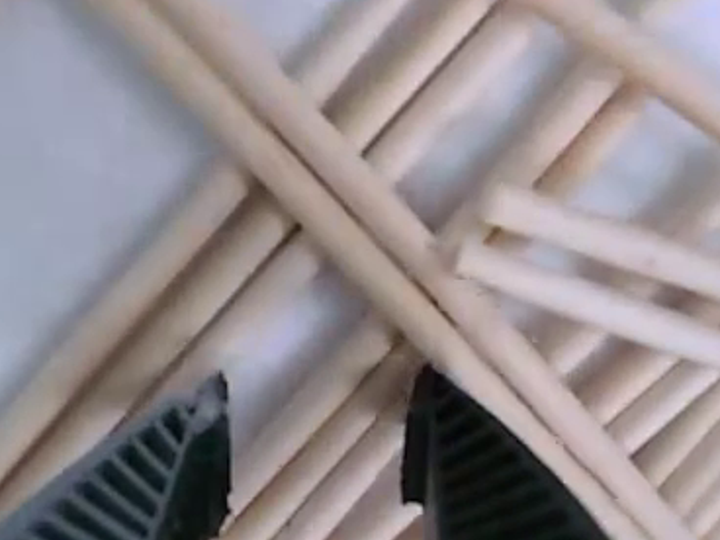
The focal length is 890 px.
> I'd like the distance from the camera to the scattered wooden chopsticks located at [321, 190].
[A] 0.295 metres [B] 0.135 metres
[B] 0.135 metres
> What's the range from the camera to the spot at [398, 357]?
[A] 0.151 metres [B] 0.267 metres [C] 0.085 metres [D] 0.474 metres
[A] 0.151 metres
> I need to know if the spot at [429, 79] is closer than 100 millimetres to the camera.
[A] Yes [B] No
[B] No
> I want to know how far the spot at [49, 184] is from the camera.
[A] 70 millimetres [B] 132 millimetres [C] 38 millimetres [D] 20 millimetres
[B] 132 millimetres
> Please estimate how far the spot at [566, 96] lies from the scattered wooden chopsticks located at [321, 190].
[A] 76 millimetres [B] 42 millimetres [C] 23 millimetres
[B] 42 millimetres
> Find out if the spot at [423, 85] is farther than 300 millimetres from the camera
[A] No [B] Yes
[A] No
